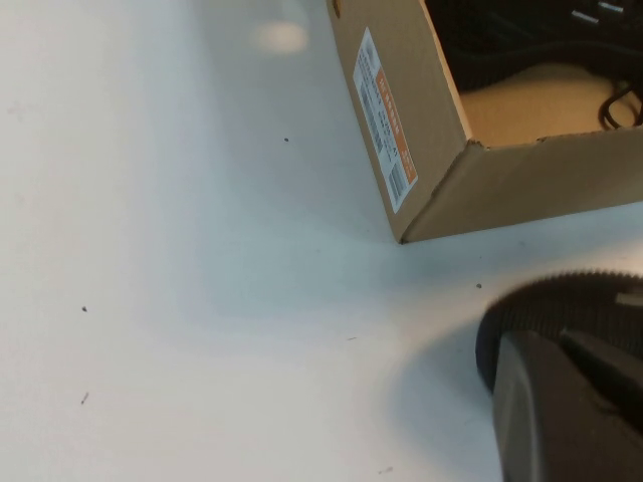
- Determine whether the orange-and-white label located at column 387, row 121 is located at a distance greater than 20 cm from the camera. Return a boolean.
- True
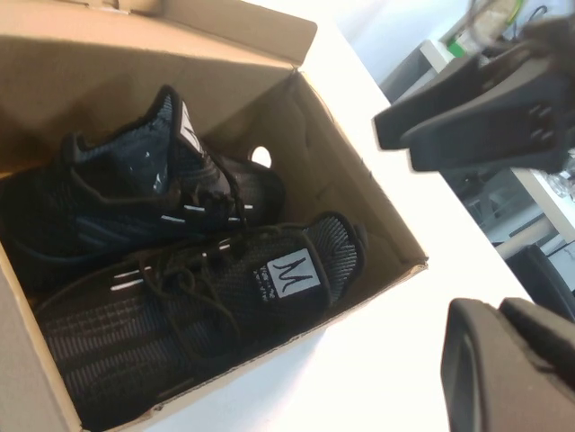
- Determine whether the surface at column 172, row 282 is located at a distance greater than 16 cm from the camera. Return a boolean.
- True
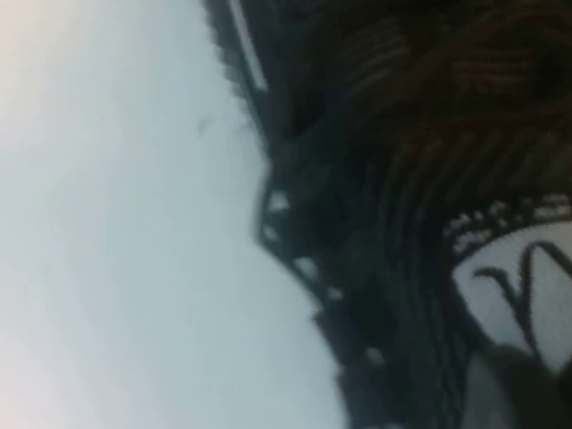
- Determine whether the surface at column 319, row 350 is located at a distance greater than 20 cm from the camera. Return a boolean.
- True
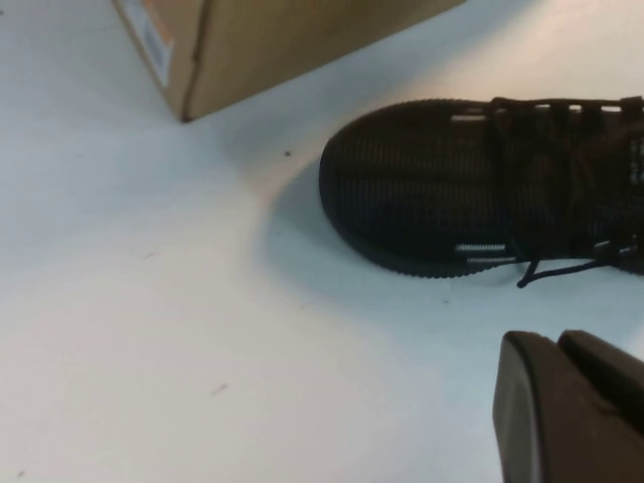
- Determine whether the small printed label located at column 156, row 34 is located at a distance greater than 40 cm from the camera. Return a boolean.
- False
